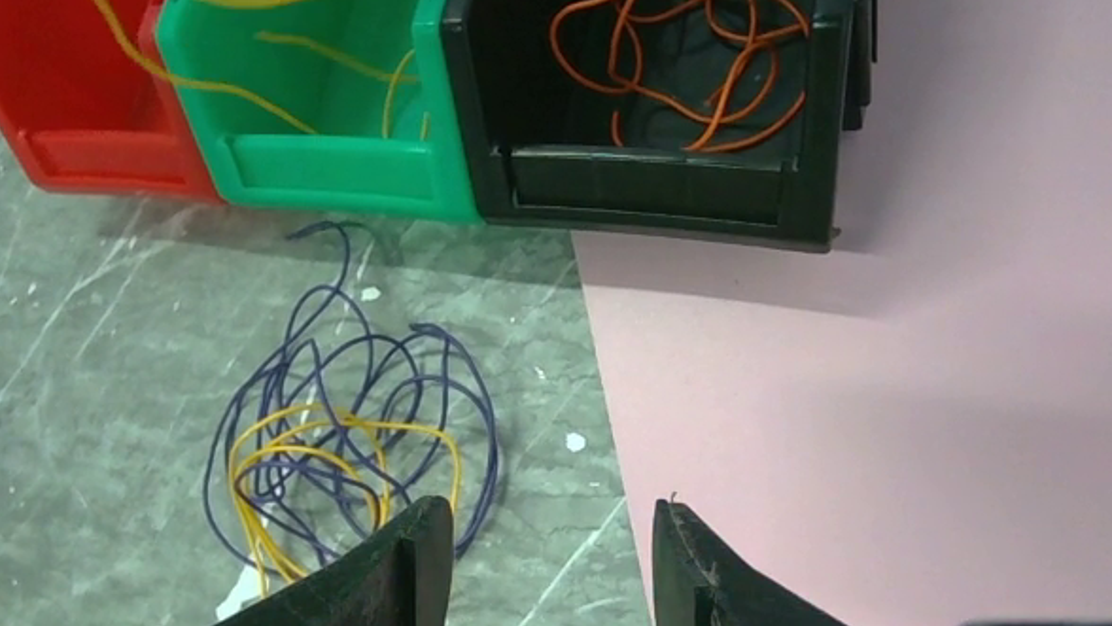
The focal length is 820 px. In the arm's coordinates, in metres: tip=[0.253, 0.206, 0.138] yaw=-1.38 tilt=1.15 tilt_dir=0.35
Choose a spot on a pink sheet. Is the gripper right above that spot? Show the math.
Pink sheet: pixel (1005, 417)
Going straight down, the gripper lands at: (703, 567)
Error right in the image: about 0.095 m
Error up in the image: about 0.043 m
Image right, in the arm's axes = (cos(yaw), sin(yaw)) = (cos(-1.38), sin(-1.38)) = (0.190, -0.982)
Image up, in the arm's axes = (-sin(yaw), cos(yaw)) = (0.982, 0.190)
Move = error right * image right + error up * image up = 0.095 * (0.190, -0.982) + 0.043 * (0.982, 0.190) = (0.060, -0.085) m
Target = tip + move = (0.253, 0.206) + (0.060, -0.085) = (0.313, 0.121) m
Distance to move = sqrt(0.060^2 + (-0.085)^2) = 0.104 m
Lined up (within 0.02 m)? 0.104 >= 0.02, so no
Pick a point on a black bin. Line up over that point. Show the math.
Black bin: pixel (558, 176)
Going straight down, the gripper lands at: (703, 567)
Error right in the image: about -0.033 m
Error up in the image: about 0.124 m
Image right, in the arm's axes = (cos(yaw), sin(yaw)) = (cos(-1.38), sin(-1.38)) = (0.190, -0.982)
Image up, in the arm's axes = (-sin(yaw), cos(yaw)) = (0.982, 0.190)
Move = error right * image right + error up * image up = -0.033 * (0.190, -0.982) + 0.124 * (0.982, 0.190) = (0.115, 0.056) m
Target = tip + move = (0.253, 0.206) + (0.115, 0.056) = (0.368, 0.262) m
Distance to move = sqrt(0.115^2 + 0.056^2) = 0.128 m
Lined up before moving (within 0.02 m)? 0.128 >= 0.02, so no
